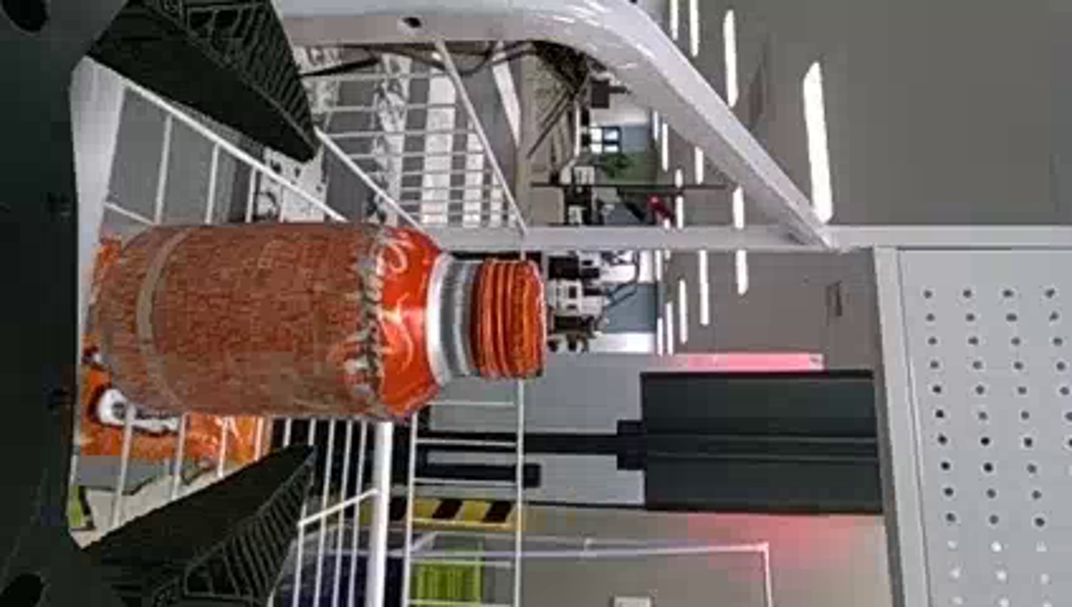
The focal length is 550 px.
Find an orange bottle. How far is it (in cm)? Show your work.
Pixel: (266, 324)
Edge pixels: (317, 414), (322, 227)
Size in the image = √((322 − 317)² + (414 − 227)²) = 187 px
Physical size ≈ 5.5 cm
Distance = focal length × physical size ÷ size in the image = 550 × 5.5 ÷ 187 = 16.2 cm
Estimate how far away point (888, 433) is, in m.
0.354
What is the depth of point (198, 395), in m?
0.161
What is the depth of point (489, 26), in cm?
16.0
